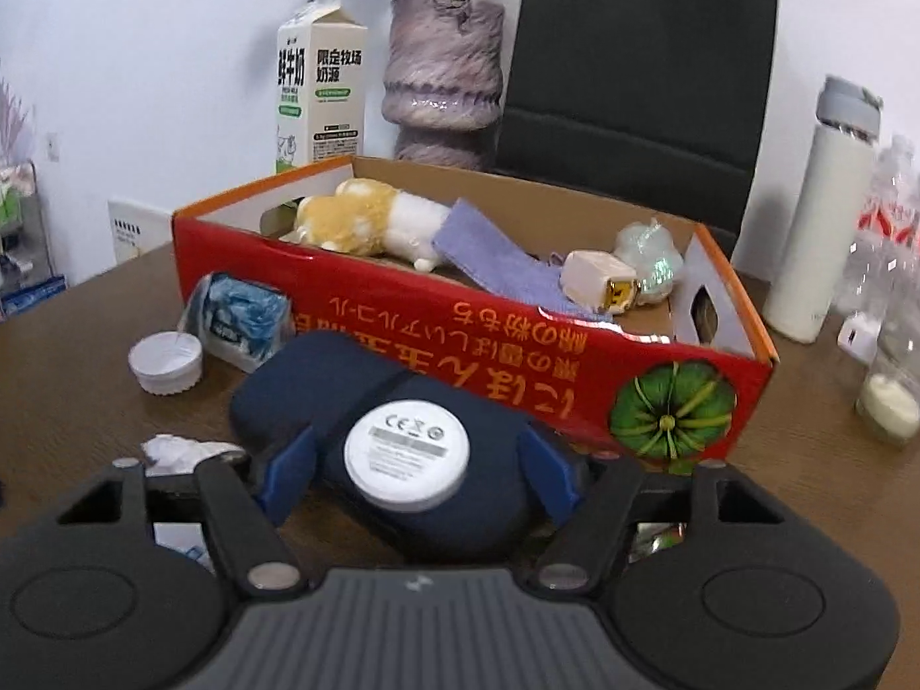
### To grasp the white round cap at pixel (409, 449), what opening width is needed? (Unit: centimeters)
4.1 centimeters

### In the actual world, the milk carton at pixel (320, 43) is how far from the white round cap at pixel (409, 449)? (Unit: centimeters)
41.5 centimeters

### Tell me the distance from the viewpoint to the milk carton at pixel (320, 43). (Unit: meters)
0.418 meters

